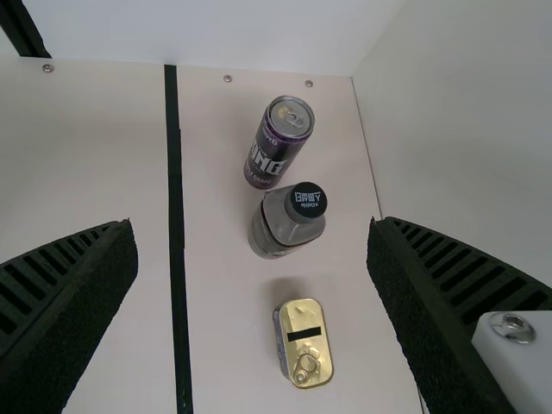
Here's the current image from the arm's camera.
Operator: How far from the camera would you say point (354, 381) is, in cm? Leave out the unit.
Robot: 44.7
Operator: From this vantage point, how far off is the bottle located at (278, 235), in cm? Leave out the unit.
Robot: 35.6
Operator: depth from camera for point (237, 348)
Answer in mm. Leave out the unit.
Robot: 424
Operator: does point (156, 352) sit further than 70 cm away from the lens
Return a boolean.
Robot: false
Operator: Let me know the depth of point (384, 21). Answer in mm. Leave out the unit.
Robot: 496
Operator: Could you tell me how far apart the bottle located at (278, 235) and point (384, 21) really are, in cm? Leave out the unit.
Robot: 37.0
